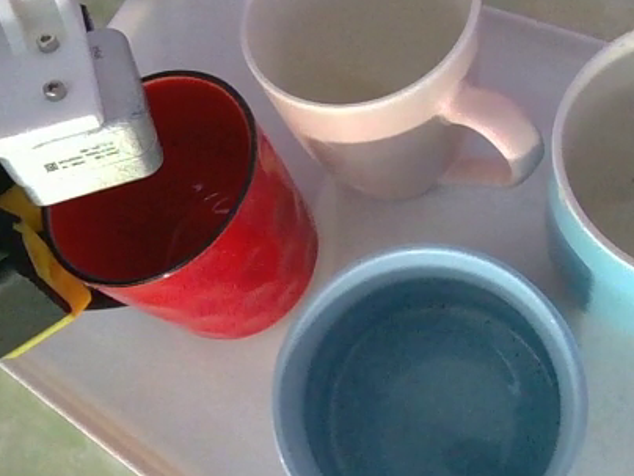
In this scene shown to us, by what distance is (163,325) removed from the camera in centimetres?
29.8

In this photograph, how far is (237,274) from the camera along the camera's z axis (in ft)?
0.730

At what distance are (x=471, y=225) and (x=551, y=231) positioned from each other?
77 mm

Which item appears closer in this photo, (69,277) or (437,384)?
(69,277)

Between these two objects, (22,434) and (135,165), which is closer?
(135,165)

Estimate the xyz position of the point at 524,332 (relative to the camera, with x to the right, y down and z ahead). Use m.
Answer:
(0.070, 0.032, 0.203)

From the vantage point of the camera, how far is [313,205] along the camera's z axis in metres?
0.299

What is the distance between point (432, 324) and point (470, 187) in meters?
0.068

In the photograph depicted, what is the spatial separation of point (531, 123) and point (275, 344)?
14.9 cm

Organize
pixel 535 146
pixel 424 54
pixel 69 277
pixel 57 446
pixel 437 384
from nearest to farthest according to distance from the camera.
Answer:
pixel 535 146
pixel 69 277
pixel 437 384
pixel 424 54
pixel 57 446

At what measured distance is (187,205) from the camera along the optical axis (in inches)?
10.87

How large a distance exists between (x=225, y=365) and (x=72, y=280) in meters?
0.088

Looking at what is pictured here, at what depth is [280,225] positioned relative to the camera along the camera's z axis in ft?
0.763

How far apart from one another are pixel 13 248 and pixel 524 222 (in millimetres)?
203

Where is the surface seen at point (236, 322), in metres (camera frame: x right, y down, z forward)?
(-0.034, 0.035, 0.253)

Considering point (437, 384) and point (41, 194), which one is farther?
point (437, 384)

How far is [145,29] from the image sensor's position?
369 mm

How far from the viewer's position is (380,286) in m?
0.206

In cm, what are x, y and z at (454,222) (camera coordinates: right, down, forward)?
(6.2, -0.7, 27.7)

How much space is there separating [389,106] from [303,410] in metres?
0.102

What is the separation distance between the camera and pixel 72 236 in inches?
8.85

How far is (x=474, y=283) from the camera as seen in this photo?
0.192 m

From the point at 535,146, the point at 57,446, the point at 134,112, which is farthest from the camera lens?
the point at 57,446
